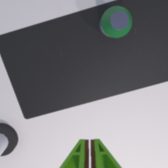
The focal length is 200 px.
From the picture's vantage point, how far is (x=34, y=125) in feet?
1.842

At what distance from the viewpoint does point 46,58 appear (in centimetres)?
51.6

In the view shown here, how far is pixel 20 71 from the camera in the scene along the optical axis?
1.730 feet

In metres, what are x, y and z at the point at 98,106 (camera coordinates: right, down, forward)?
(0.038, 0.060, 0.541)

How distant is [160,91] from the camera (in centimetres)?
52.4

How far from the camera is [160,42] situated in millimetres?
494

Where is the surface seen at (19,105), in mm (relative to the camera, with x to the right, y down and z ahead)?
(-170, 55, 549)

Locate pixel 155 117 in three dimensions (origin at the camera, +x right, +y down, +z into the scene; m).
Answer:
(0.193, 0.089, 0.541)

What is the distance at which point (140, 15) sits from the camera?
0.482m

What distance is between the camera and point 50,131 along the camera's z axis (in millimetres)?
564

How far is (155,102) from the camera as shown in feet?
1.745

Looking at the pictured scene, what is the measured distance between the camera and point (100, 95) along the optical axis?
533mm
